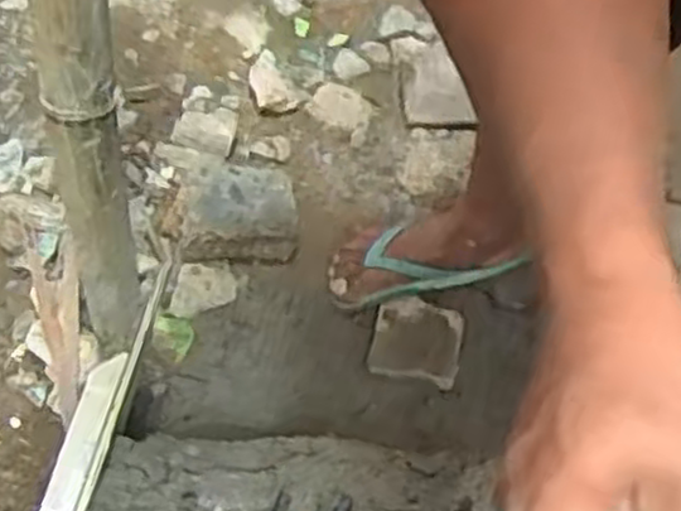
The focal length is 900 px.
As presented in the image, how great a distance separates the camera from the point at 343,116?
1364mm

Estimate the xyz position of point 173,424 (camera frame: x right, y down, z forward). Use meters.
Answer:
(-0.208, 0.210, 1.097)

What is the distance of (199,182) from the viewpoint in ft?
3.75

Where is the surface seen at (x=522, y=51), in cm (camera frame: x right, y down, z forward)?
(6.5, -7.4, 35.5)

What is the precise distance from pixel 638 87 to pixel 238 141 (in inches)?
38.68

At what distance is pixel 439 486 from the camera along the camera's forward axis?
2.706 ft

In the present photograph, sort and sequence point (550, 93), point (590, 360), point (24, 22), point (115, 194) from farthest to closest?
point (24, 22), point (115, 194), point (550, 93), point (590, 360)

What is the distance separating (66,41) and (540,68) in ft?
1.78

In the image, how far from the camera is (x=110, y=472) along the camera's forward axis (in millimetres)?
782

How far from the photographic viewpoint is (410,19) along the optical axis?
146.2cm

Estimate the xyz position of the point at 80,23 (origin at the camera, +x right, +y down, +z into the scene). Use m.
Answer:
(-0.223, -0.198, 0.776)

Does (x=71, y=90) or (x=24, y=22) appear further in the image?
(x=24, y=22)

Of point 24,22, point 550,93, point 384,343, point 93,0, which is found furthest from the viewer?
point 24,22

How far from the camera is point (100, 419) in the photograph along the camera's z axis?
31.18 inches

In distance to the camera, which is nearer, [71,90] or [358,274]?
[71,90]

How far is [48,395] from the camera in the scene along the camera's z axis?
1.09m

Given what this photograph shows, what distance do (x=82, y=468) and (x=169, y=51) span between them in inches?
33.72

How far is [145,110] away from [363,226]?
14.12 inches

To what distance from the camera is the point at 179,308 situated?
3.659 ft

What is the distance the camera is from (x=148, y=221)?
3.874ft

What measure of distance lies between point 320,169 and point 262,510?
24.69 inches

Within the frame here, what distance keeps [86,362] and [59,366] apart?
0.04 metres

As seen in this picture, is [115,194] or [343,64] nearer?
[115,194]
